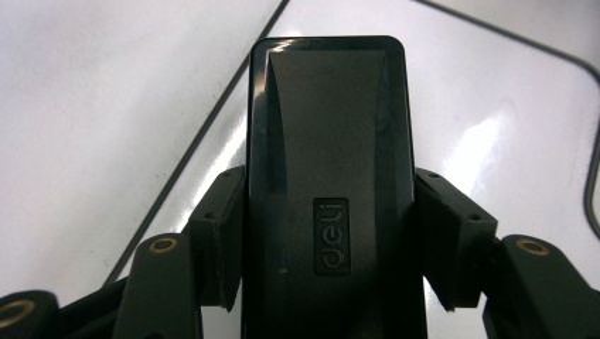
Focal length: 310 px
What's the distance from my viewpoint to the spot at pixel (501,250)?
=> 6.0cm
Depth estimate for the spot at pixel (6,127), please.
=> 14.1cm
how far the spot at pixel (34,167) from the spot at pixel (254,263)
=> 12.4cm
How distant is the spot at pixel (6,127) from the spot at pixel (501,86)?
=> 23.1cm
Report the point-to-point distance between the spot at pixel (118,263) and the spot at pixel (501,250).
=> 13.2cm
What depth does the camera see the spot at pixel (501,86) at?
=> 14.4cm
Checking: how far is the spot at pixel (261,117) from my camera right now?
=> 8.4cm
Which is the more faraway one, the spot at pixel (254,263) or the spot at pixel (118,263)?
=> the spot at pixel (118,263)
